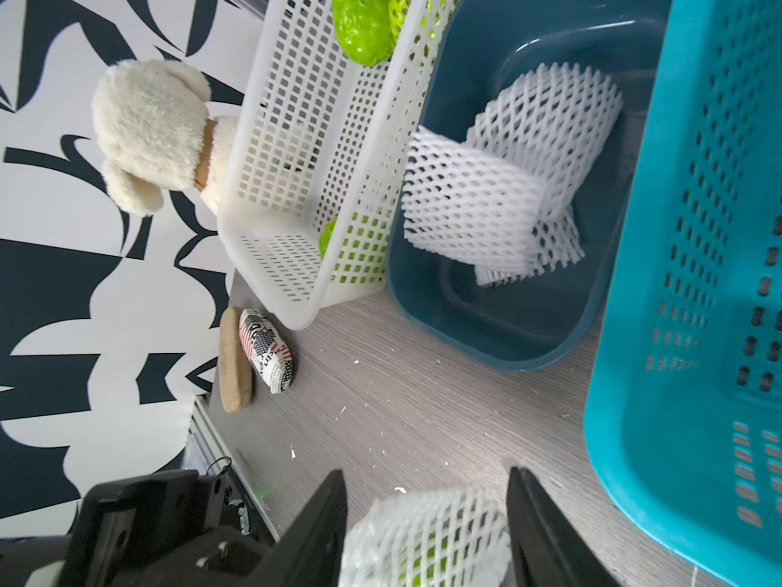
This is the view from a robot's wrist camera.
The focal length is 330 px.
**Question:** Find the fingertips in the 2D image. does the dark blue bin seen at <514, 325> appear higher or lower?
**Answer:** higher

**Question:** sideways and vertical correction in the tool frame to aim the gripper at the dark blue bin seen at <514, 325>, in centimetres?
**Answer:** right: 6.1 cm / down: 4.8 cm

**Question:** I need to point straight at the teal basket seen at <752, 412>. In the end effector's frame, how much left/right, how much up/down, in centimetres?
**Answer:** right: 16.1 cm / down: 3.6 cm

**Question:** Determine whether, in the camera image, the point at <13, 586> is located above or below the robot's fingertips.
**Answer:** below

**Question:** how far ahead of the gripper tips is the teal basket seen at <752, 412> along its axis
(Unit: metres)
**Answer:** 0.063 m

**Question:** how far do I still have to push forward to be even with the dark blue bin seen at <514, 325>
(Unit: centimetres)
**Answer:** 16.1 cm

